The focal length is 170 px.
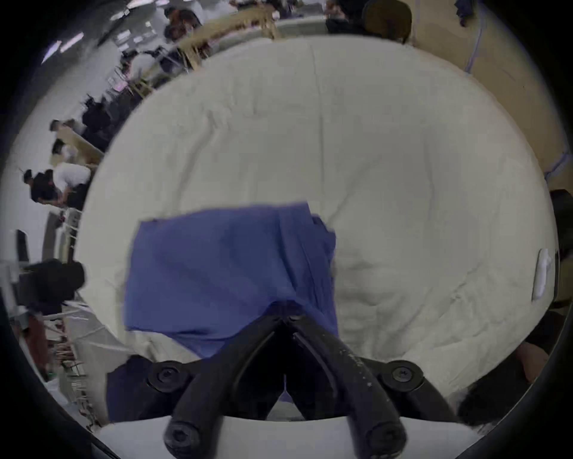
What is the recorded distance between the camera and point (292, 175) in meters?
0.184

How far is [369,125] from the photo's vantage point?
7.37 inches

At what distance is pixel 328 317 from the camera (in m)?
0.123

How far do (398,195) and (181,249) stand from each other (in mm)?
242

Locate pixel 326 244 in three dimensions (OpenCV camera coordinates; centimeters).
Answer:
(3.5, 1.3, 14.3)

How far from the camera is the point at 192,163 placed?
0.222 m

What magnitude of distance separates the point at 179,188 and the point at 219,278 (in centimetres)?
15.8

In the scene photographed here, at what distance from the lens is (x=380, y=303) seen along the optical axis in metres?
0.132

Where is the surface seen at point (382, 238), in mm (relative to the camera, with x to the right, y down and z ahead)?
(94, 8, 148)

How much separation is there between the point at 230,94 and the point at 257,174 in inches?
9.50

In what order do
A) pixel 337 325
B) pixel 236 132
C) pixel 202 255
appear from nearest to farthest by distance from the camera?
pixel 337 325 < pixel 202 255 < pixel 236 132

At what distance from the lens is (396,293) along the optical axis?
131 mm

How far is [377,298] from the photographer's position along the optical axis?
134 millimetres

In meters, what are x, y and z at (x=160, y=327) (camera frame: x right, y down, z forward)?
(-0.153, 0.118, 0.145)

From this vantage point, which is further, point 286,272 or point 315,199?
point 315,199

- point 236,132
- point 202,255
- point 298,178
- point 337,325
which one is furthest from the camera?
point 236,132

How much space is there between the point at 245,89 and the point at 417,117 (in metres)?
0.325

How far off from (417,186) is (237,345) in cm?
22.2

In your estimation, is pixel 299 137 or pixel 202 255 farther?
pixel 299 137

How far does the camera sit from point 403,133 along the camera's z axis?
0.575 ft

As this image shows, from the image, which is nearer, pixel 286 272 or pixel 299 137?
pixel 286 272

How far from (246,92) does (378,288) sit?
0.381m

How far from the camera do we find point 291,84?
0.242 m
